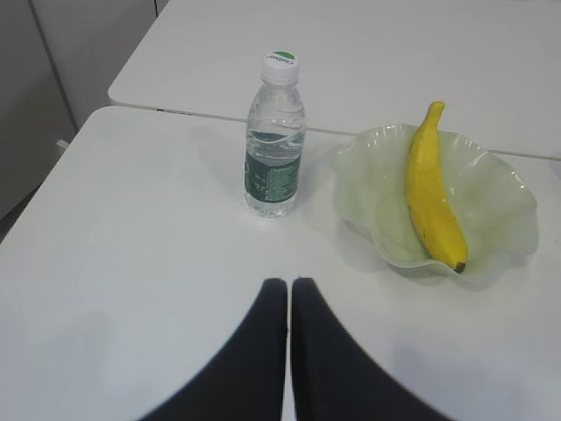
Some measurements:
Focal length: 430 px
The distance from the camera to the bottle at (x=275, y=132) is 39.2cm.
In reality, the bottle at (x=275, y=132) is 5.4cm wide.
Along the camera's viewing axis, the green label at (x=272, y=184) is 42.7cm out.
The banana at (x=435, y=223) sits 43.4cm from the camera.
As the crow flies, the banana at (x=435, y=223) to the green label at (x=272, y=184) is 16.8cm.
